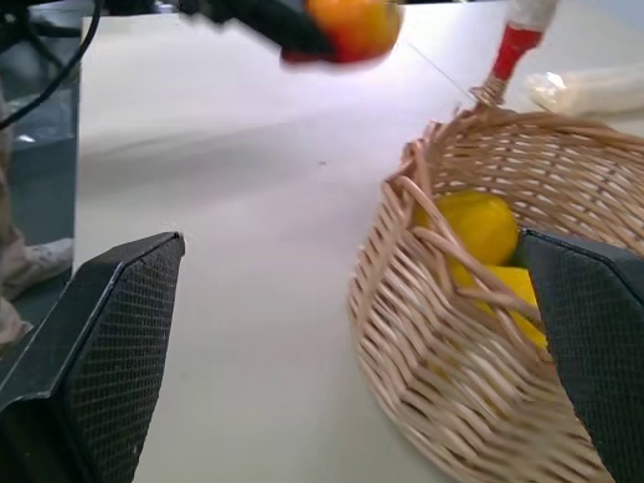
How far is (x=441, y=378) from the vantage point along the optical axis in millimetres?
201

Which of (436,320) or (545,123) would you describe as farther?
(545,123)

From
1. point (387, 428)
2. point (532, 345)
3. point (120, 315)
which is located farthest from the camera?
point (387, 428)

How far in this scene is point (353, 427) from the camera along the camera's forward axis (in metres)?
0.242

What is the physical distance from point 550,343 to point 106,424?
0.078 metres

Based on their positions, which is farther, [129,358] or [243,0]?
[243,0]

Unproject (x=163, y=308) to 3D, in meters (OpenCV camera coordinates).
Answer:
(-0.028, 0.012, 0.087)

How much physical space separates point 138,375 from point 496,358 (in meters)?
0.138

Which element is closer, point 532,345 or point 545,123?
point 532,345

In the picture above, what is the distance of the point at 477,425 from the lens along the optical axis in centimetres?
19.7

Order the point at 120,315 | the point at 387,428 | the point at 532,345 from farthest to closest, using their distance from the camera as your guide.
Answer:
the point at 387,428
the point at 532,345
the point at 120,315

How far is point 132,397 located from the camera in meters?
0.072

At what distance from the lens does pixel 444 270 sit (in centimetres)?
18.3

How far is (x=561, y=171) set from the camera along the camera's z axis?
12.10 inches

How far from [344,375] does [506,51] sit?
19.1cm

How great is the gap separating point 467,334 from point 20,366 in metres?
0.154

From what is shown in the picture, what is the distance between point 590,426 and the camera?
0.264ft

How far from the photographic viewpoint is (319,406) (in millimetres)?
249

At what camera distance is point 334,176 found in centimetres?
39.1

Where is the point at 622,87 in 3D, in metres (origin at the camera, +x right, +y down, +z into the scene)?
(0.319, -0.163, 0.515)

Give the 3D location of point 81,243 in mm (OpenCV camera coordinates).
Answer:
(-160, 2, 320)

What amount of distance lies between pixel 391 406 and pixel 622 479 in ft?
0.541

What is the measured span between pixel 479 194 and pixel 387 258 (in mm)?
122
